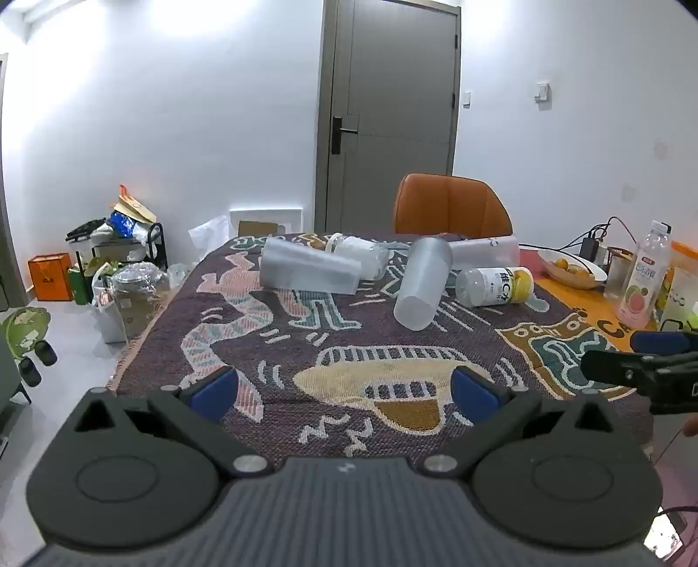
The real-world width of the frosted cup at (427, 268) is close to 6.4 centimeters.
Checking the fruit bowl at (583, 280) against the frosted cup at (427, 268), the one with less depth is the frosted cup.
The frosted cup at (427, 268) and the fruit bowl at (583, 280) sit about 43.8 centimeters from each other.
